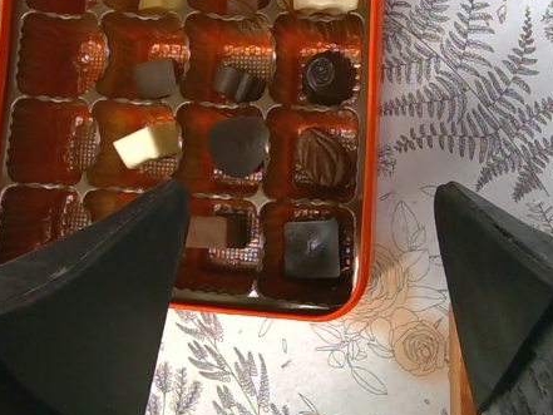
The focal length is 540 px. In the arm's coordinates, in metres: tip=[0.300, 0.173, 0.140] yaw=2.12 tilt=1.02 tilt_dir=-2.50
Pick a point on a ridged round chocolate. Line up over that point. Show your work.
Ridged round chocolate: pixel (324, 159)
Spot straight below the gripper: (344, 198)
Offset right in the image: about -0.013 m
Offset up in the image: about 0.019 m
Image right, in the arm's axes = (cos(yaw), sin(yaw)) = (cos(2.12), sin(2.12)) = (-0.522, 0.853)
Image up, in the arm's axes = (-sin(yaw), cos(yaw)) = (-0.853, -0.522)
Move = offset right * image right + offset up * image up = -0.013 * (-0.522, 0.853) + 0.019 * (-0.853, -0.522) = (-0.009, -0.021) m
New position = tip + move = (0.300, 0.173) + (-0.009, -0.021) = (0.291, 0.152) m
Length of the move = sqrt((-0.009)^2 + (-0.021)^2) = 0.023 m
Lined up to begin with (within 0.02 m)? 0.023 >= 0.02, so no
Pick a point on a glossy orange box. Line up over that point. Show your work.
Glossy orange box: pixel (75, 34)
Spot straight below the gripper: (344, 198)
Offset right in the image: about -0.147 m
Offset up in the image: about 0.090 m
Image right, in the arm's axes = (cos(yaw), sin(yaw)) = (cos(2.12), sin(2.12)) = (-0.522, 0.853)
Image up, in the arm's axes = (-sin(yaw), cos(yaw)) = (-0.853, -0.522)
Move = offset right * image right + offset up * image up = -0.147 * (-0.522, 0.853) + 0.090 * (-0.853, -0.522) = (0.000, -0.172) m
New position = tip + move = (0.300, 0.173) + (0.000, -0.172) = (0.300, 0.001) m
Length of the move = sqrt(0.000^2 + (-0.172)^2) = 0.172 m
Lined up to begin with (within 0.02 m)? 0.172 >= 0.02, so no
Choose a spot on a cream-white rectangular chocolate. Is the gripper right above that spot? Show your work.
Cream-white rectangular chocolate: pixel (146, 146)
Spot straight below the gripper: (344, 198)
Offset right in the image: about -0.097 m
Offset up in the image: about 0.027 m
Image right, in the arm's axes = (cos(yaw), sin(yaw)) = (cos(2.12), sin(2.12)) = (-0.522, 0.853)
Image up, in the arm's axes = (-sin(yaw), cos(yaw)) = (-0.853, -0.522)
Move = offset right * image right + offset up * image up = -0.097 * (-0.522, 0.853) + 0.027 * (-0.853, -0.522) = (0.028, -0.097) m
New position = tip + move = (0.300, 0.173) + (0.028, -0.097) = (0.328, 0.076) m
Length of the move = sqrt(0.028^2 + (-0.097)^2) = 0.101 m
Lined up (within 0.02 m)? 0.101 >= 0.02, so no
